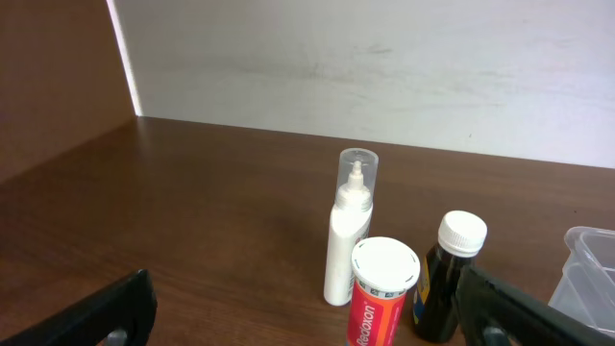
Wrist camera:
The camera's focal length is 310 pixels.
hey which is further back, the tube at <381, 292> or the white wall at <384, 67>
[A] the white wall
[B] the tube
[A] the white wall
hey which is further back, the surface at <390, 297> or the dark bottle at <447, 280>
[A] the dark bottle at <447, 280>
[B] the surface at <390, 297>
[A] the dark bottle at <447, 280>
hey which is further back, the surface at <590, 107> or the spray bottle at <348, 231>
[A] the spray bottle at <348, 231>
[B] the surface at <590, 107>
[B] the surface at <590, 107>
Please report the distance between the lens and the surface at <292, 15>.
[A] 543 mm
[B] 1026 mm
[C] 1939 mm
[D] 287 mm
[A] 543 mm
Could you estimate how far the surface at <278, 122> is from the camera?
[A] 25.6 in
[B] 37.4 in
[A] 25.6 in
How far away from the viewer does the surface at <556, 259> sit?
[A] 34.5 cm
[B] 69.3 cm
[A] 34.5 cm
